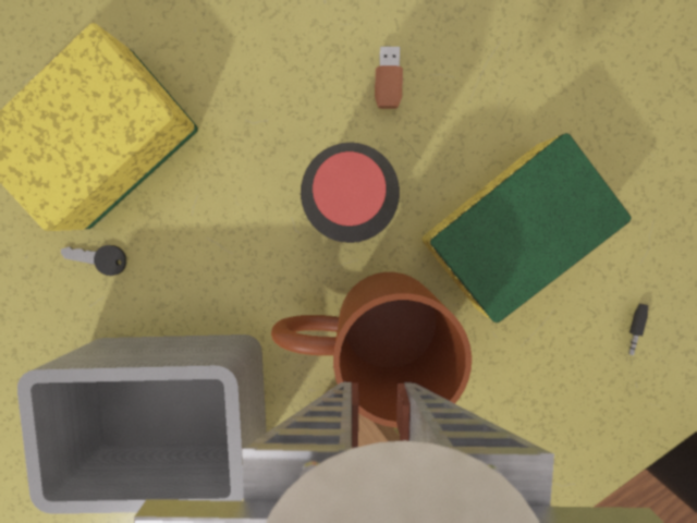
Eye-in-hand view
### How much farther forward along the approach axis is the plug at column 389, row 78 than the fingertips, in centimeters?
11.9

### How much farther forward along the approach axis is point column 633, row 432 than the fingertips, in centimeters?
12.6

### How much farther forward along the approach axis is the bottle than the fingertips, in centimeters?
3.0

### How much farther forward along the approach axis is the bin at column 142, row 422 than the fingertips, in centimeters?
12.5

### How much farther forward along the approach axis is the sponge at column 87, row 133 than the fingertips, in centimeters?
9.0

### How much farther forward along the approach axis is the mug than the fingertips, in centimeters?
12.4

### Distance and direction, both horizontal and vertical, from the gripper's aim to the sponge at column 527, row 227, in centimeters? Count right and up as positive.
9.0, 6.0

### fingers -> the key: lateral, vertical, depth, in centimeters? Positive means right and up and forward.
-17.6, 3.8, 12.6

